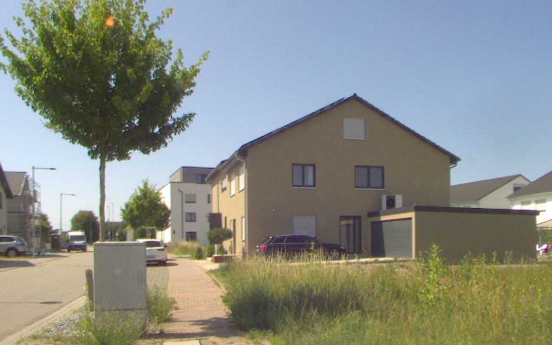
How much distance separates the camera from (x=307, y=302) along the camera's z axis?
27.6ft

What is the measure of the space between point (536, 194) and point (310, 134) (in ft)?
121

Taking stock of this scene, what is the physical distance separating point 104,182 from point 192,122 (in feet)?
6.34

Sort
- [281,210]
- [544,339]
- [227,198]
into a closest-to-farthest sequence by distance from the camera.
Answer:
1. [544,339]
2. [281,210]
3. [227,198]

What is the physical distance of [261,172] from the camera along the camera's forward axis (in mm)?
29451

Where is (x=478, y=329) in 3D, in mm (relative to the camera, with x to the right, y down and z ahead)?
(2441, 1817, 6080)

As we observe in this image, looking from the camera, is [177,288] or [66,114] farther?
[177,288]

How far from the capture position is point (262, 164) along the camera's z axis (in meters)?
29.5

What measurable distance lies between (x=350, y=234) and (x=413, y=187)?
7405mm

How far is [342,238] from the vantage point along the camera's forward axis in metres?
30.7

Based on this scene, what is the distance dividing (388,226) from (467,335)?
73.4 ft

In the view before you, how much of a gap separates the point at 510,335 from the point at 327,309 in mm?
2761

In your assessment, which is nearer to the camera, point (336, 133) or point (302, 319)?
point (302, 319)

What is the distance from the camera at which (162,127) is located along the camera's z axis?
9447 millimetres

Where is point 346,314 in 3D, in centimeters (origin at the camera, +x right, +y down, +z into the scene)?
(109, 211, 788)

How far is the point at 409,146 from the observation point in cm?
3192

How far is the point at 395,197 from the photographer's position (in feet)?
99.4

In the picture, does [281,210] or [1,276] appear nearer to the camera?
[1,276]

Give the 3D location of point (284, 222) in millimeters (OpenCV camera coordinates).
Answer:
(508, 2710, 29422)

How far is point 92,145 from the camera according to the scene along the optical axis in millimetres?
9392

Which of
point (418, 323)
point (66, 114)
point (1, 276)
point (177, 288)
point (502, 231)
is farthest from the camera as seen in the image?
point (502, 231)

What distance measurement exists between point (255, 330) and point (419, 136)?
26.4 metres

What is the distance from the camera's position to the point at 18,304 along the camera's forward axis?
11.8 meters
